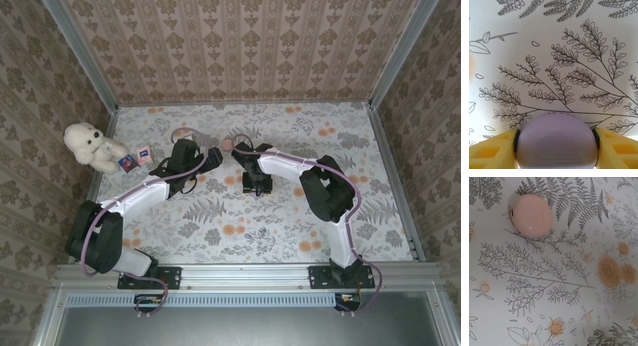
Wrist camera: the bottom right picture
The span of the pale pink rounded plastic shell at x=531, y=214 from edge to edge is 5cm.
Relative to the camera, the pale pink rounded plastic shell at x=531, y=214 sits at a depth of 25cm.
